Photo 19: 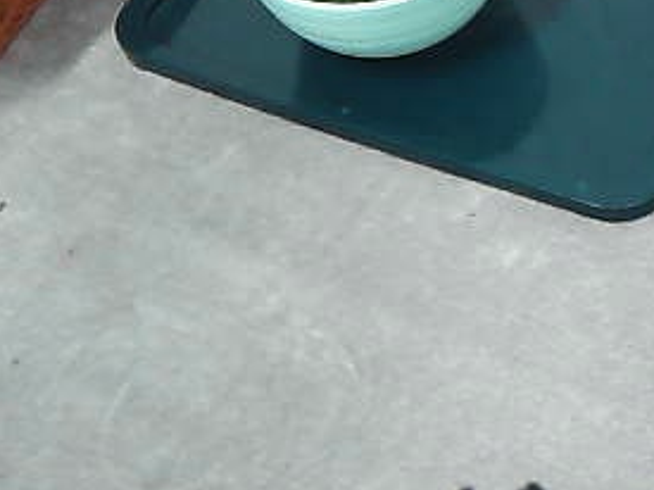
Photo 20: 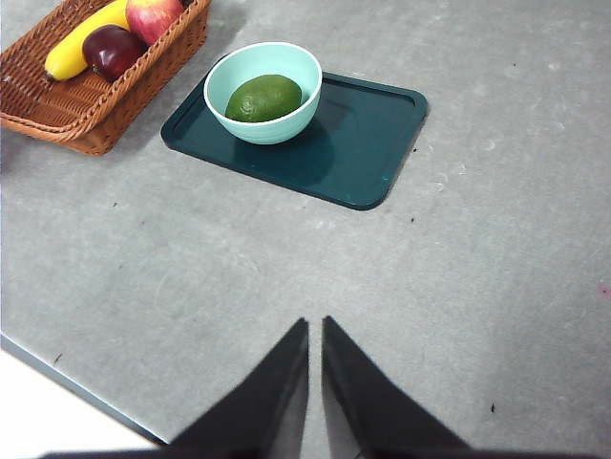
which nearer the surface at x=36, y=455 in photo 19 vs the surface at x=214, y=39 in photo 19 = The surface at x=36, y=455 in photo 19.
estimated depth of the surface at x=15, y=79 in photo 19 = 52 centimeters.
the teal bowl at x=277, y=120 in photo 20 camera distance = 40 centimeters.
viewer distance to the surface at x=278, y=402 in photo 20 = 8 centimeters.
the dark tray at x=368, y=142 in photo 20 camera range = 45 centimeters.
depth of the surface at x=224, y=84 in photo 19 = 48 centimeters.
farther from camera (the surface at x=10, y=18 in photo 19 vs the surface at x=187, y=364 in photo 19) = The surface at x=10, y=18 in photo 19.
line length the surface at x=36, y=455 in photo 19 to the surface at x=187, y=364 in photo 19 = 6 centimeters.
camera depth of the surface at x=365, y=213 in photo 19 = 43 centimeters.
